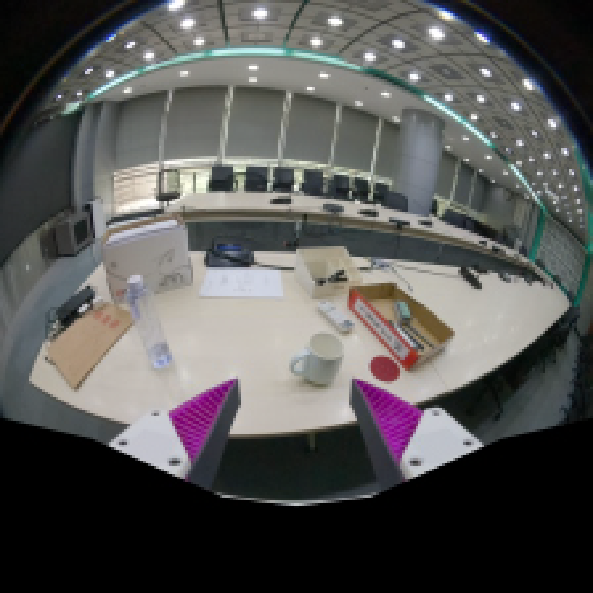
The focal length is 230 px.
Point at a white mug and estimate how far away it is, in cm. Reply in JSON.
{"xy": [319, 364], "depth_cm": 46.6}
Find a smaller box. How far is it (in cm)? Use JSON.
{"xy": [313, 263], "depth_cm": 86.4}
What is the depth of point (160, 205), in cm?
402.7
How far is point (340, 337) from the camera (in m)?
0.663
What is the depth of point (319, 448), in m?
1.129
